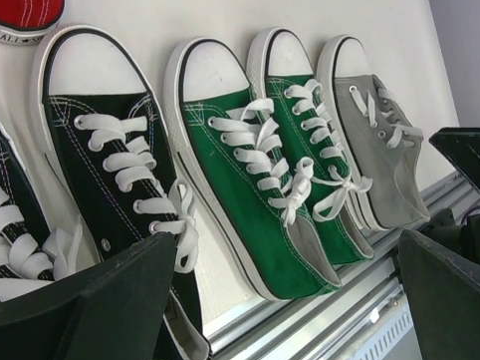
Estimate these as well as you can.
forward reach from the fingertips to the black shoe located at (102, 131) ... 11 centimeters
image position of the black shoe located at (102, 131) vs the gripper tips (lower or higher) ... higher
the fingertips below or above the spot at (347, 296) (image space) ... above
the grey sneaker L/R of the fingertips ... right
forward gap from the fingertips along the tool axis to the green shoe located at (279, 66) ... 26 centimeters
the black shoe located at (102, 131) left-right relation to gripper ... left
